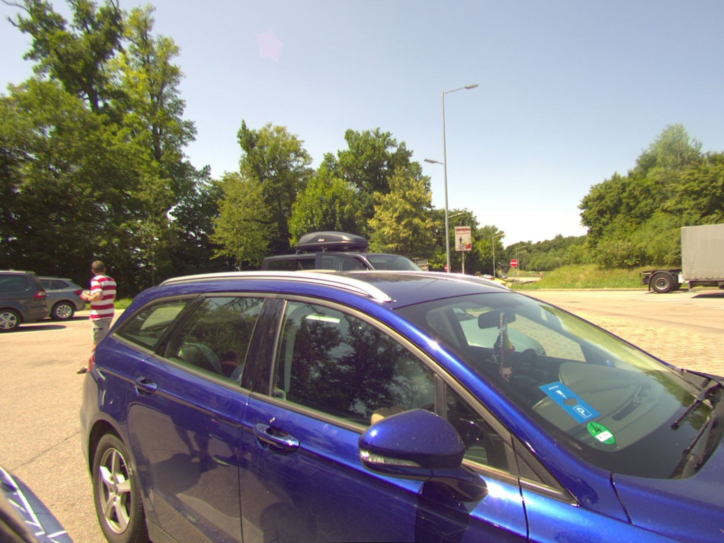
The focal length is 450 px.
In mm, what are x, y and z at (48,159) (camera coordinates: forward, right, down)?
(26222, -17698, -6200)

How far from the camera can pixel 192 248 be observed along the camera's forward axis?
124ft

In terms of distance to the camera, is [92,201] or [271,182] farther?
[271,182]

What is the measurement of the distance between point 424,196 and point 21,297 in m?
18.1

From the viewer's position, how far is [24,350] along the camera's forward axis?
9.88 meters

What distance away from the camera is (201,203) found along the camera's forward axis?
39439mm

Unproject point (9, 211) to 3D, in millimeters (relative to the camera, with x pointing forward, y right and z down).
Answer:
(25077, -18977, -3151)

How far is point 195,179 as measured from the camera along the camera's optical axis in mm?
43401

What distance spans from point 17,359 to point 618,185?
51.3m

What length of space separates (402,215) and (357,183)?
48.1 meters

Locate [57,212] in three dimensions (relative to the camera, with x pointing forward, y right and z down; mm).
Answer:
(26216, -17203, -3229)

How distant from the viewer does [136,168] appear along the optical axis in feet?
99.9

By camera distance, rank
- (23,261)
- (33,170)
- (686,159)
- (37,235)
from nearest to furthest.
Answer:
(33,170) < (23,261) < (37,235) < (686,159)

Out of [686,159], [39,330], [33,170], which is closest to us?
[39,330]

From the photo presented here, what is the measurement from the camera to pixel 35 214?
81.4ft

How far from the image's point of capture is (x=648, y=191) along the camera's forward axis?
154ft

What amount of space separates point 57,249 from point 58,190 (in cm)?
521

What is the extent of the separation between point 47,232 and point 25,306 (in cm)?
1351

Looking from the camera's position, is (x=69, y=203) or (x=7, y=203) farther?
(x=69, y=203)

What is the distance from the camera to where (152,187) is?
2582cm

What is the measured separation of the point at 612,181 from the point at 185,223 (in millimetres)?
42734

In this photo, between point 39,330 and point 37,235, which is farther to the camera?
point 37,235

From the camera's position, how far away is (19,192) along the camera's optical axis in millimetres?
25536
